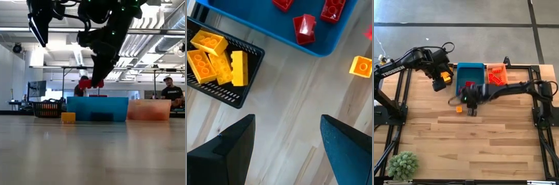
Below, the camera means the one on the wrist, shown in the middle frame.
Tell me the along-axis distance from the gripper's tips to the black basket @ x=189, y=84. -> approx. 18.9 cm
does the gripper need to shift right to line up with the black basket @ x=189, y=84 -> no
